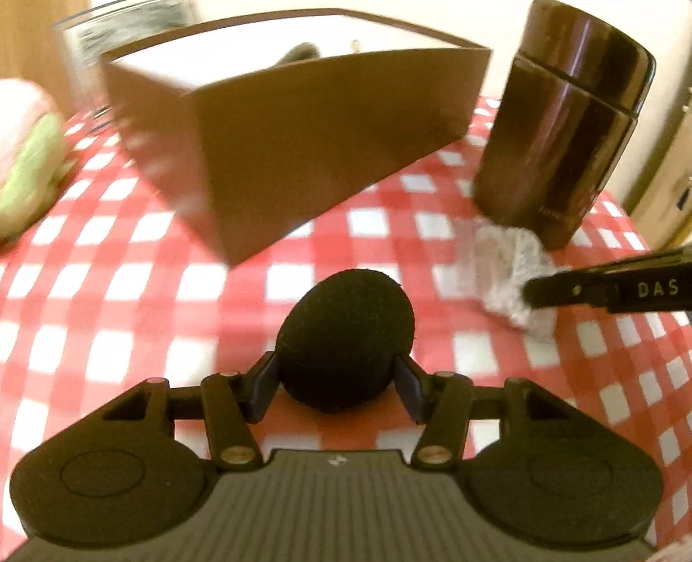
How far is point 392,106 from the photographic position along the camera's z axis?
21.8cm

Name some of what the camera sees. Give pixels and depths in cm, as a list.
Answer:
- black foam ball (343, 341): 13.4 cm
- brown box (302, 142): 17.8 cm

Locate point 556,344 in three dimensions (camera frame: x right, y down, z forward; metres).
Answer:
(0.143, 0.043, 0.193)

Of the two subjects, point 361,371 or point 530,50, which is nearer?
point 361,371

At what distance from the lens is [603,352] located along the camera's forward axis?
19.1 cm

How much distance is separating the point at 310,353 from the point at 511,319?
130mm

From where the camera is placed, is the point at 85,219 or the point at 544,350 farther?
the point at 85,219

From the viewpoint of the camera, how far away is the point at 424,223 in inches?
9.82

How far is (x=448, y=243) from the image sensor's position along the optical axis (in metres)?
0.239

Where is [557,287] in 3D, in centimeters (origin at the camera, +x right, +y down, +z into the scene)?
(11.1, 0.4, 15.1)

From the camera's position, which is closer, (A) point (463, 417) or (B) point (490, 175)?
(A) point (463, 417)

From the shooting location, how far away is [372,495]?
1.99 inches

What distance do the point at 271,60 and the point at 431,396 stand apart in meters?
0.428

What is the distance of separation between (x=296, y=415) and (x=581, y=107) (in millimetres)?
250

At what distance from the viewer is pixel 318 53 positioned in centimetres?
20.2

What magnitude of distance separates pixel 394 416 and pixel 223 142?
0.510ft

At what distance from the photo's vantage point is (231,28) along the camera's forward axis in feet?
0.937

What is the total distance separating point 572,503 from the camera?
0.129 feet
